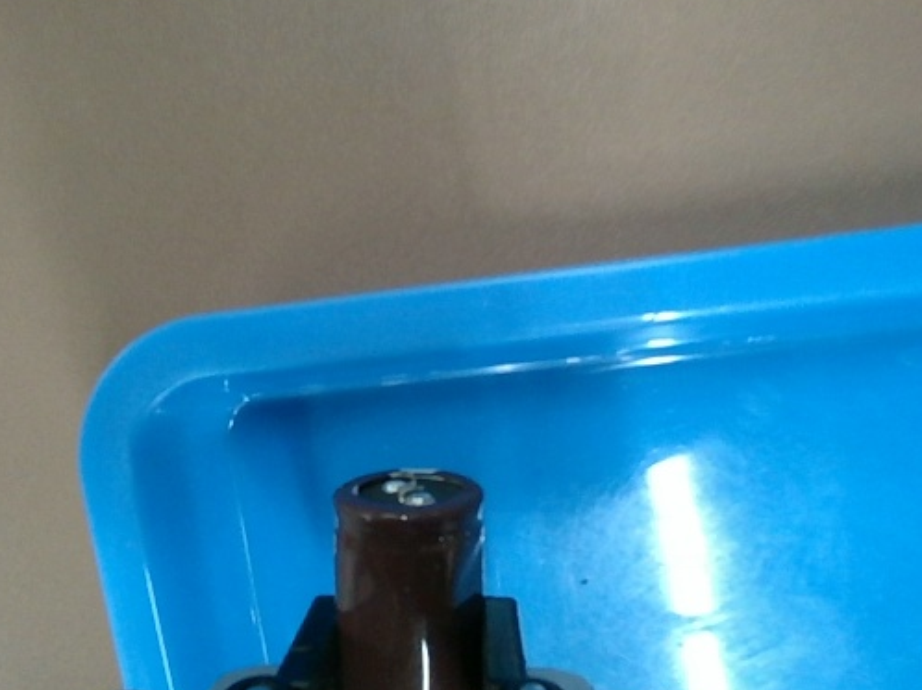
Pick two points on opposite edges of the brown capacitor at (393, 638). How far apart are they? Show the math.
Real span ≈ 2.7 cm
Opposite edges: (339, 638), (480, 638)
Span in the image = 480 − 339 = 141 px
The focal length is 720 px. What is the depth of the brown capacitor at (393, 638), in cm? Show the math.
Depth = focal length × real span / span in the image = 720 × 2.7 / 141 = 13.8 cm
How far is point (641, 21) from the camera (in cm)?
16.7
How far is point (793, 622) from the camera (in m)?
0.184
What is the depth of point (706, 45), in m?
0.166
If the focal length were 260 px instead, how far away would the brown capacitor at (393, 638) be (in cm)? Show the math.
Depth = focal length × real span / span in the image = 260 × 2.7 / 141 = 5.0 cm
